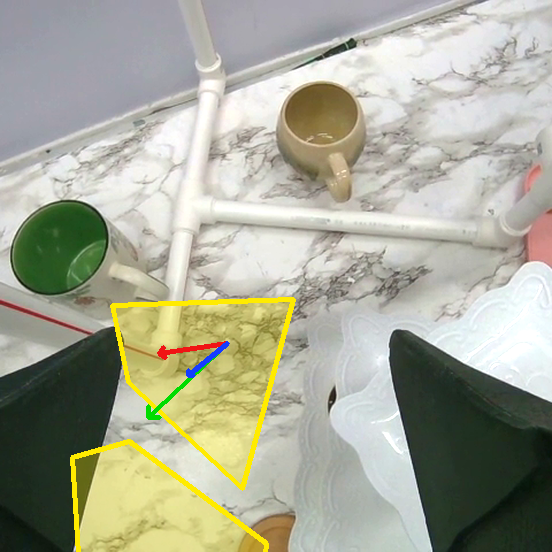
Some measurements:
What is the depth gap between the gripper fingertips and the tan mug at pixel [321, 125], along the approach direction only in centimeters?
40.0 centimeters
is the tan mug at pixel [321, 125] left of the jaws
no
